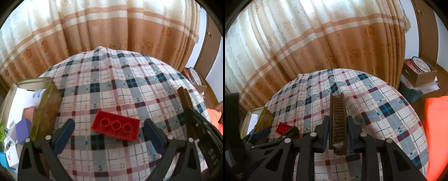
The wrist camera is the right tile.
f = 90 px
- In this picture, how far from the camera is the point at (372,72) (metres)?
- 0.650m
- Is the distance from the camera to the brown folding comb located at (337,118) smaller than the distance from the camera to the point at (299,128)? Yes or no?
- Yes
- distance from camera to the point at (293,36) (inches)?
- 13.1in
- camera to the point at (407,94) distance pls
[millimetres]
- 621mm
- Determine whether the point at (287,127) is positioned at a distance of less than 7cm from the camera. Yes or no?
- No
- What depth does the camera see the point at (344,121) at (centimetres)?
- 11.1cm
